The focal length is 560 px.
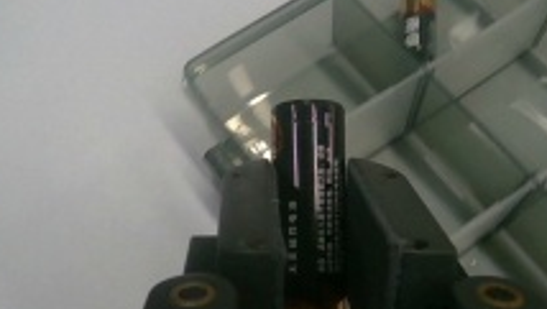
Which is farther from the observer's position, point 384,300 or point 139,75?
point 139,75

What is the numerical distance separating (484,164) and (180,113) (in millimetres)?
118

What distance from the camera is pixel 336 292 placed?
97mm

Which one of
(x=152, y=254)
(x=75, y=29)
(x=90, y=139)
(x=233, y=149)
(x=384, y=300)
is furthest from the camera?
(x=75, y=29)

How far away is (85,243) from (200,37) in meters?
0.101

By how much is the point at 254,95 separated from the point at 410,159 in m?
0.066

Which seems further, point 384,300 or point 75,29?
point 75,29

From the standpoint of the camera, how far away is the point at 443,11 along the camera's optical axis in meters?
0.240

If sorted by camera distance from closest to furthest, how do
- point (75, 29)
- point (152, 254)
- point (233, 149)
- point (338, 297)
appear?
point (338, 297)
point (233, 149)
point (152, 254)
point (75, 29)

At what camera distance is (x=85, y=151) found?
22.4 centimetres

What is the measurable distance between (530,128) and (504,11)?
0.055 meters

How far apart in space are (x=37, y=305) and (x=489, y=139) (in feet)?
0.542

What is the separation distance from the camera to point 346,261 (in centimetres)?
9.8

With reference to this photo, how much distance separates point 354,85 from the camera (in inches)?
8.93

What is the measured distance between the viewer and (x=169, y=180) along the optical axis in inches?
8.47

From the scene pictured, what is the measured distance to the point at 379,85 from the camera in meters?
0.219

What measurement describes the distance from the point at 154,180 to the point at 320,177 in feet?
0.422

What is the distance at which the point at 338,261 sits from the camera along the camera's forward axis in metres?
0.098

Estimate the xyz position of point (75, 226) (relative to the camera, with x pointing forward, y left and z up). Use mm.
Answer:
(209, 76, -28)

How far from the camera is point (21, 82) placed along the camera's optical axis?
241 mm

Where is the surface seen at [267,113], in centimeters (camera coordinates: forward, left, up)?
(22.4, 0.3, 1.6)

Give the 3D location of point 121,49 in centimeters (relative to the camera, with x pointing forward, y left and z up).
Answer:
(24.5, 6.7, 4.6)

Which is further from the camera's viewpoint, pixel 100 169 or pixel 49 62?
pixel 49 62
